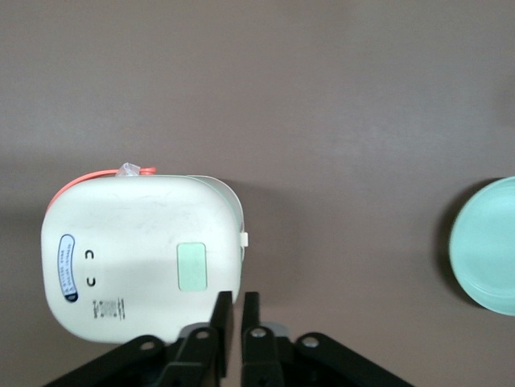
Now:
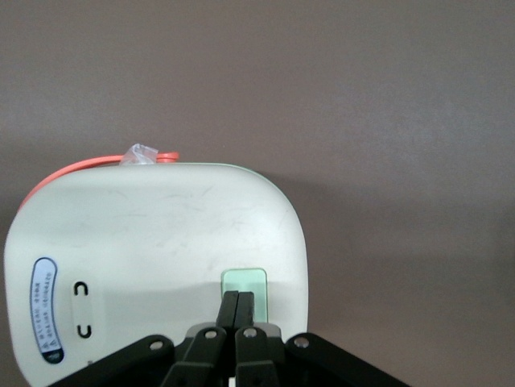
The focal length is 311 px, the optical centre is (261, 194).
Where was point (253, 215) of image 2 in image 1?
[197, 209]
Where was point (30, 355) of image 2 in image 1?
[57, 297]
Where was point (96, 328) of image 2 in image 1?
[99, 280]
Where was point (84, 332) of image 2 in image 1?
[90, 282]
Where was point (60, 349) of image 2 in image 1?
[76, 293]
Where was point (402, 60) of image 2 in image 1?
[336, 94]
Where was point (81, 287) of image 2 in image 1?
[89, 253]
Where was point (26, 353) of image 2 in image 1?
[54, 295]
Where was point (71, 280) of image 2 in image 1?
[83, 249]
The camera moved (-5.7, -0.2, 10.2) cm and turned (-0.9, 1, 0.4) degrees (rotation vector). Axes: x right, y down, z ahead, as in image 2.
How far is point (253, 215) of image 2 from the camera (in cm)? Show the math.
Match in image 1: (197, 209)
Lens distortion: small
Without the rotation = (197, 209) rotated by (0.9, -1, -0.4) degrees = (191, 205)
Parallax in x = 191 - 253 = -62 px
Pixels from centre = 191 - 261 = -70 px
Depth = (focal length · move right - pixels from centre · move ahead) / parallax = (311 · (-5.7) - (-70) · 10.2) / (-62) = (-1772.7 - (-714)) / (-62) = -1058.7 / (-62) = 17.1 cm
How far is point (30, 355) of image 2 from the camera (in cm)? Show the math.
Match in image 1: (57, 297)
Lens distortion: small
Without the rotation = (57, 297) rotated by (0.9, -1, -0.4) degrees = (51, 294)
Parallax in y = 294 - 355 = -61 px
Pixels from centre = 294 - 194 = 100 px
Depth = (focal length · move down - pixels from centre · move ahead) / parallax = (311 · (-0.2) - 100 · 10.2) / (-61) = (-62.2 - 1020) / (-61) = -1082.2 / (-61) = 17.7 cm
